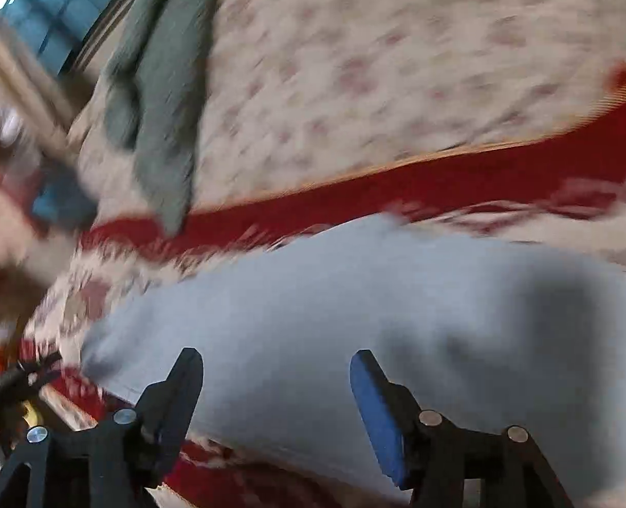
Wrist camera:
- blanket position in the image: x=458, y=181
